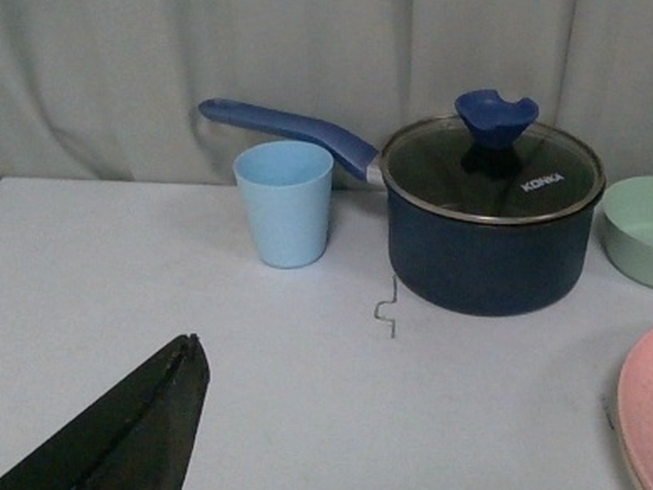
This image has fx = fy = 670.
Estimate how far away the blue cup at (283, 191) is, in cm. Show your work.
True size ≈ 10.3 cm
Endpoints: (283, 140), (283, 266)
Size in the image = 266 − 140 = 126 px
Distance from the camera = focal length × true size / size in the image = 670 × 10.3 / 126 = 54.8 cm
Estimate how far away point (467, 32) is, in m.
0.537
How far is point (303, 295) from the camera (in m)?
0.523
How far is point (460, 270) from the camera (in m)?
0.481
